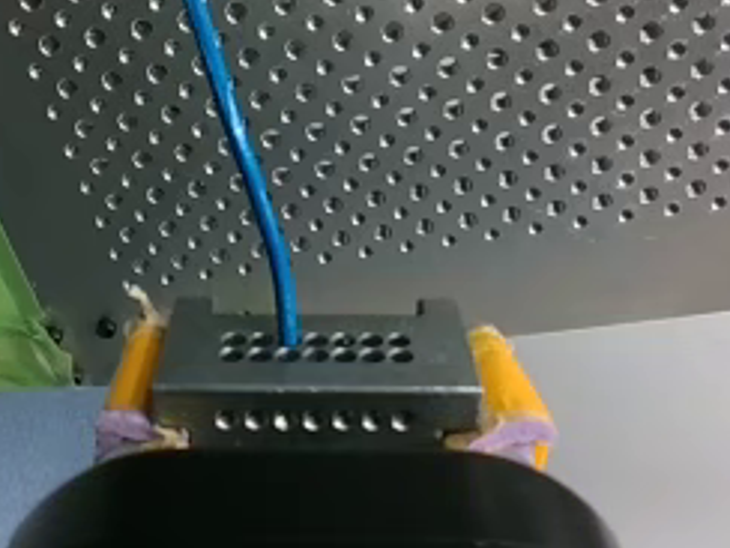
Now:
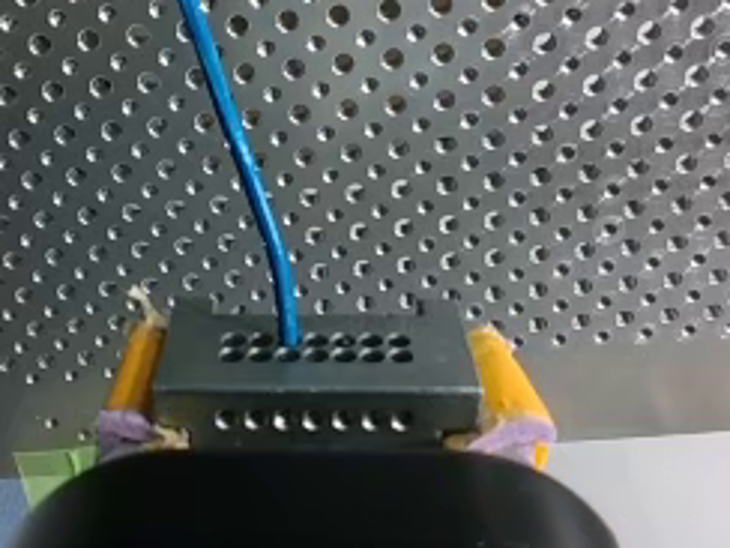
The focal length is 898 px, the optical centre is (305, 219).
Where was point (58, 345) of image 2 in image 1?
[191, 244]
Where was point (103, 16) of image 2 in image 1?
out of view
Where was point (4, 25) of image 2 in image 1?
out of view
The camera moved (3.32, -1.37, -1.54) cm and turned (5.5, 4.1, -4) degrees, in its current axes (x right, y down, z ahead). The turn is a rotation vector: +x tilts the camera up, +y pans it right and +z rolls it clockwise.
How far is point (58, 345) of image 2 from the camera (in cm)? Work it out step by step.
Match in image 1: (191, 244)
Lens distortion: small
Without the rotation = (191, 244) rotated by (-5.5, -4.1, 4) degrees = (119, 321)
Shift in x = 119 - 58 = 61 px
Pixels from centre = 119 - 305 = -186 px
Depth = (focal length * move right - pixels from centre * move ahead) / shift = (898 * 3.32 - (-186) * (-1.54)) / 61 = (2981.36 - 286.44) / 61 = 2694.92 / 61 = 44.2 cm
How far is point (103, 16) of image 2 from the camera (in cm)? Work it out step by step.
Match in image 1: out of view, so can't triangulate
Depth by eye ~ 35.7 cm
